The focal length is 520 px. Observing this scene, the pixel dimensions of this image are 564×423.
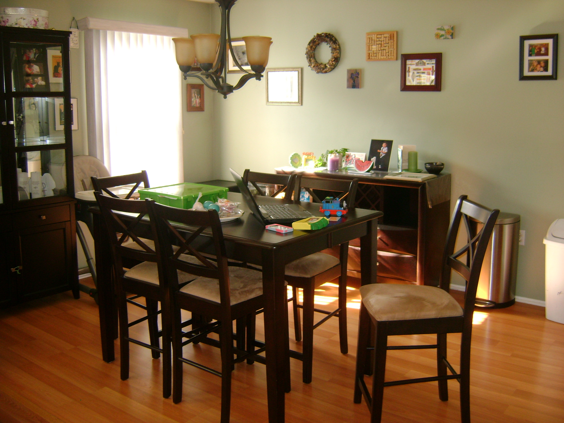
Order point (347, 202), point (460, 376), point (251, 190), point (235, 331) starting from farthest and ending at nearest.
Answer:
point (251, 190), point (235, 331), point (347, 202), point (460, 376)

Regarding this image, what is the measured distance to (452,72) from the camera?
12.3 ft

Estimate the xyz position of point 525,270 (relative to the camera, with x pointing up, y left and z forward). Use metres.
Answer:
(-0.41, -1.71, 3.68)

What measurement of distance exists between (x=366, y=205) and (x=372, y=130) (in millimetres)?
641

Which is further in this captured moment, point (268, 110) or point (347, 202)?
point (268, 110)

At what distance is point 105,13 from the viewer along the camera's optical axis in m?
4.10

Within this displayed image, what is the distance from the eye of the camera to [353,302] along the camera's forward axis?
3717 millimetres

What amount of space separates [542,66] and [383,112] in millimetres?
1152

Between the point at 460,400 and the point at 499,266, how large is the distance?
1585 mm

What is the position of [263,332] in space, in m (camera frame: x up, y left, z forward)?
(-0.76, 0.11, 3.27)

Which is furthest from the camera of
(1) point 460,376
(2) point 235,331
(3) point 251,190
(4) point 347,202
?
(3) point 251,190

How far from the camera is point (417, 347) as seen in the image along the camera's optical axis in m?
2.31

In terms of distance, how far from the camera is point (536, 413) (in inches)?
92.4

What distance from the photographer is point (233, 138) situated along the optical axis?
5.09 m

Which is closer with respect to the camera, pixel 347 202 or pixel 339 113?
pixel 347 202

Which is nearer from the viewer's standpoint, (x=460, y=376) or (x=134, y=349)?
(x=460, y=376)

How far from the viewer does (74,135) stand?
159 inches

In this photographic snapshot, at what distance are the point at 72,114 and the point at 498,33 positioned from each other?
3102mm

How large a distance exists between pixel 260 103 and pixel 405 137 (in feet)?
4.81

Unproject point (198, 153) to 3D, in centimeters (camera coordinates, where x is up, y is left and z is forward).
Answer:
(57, 82, 511)

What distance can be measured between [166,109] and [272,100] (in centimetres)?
95

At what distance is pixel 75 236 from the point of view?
3.68 m

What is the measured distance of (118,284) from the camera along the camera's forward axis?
262 cm
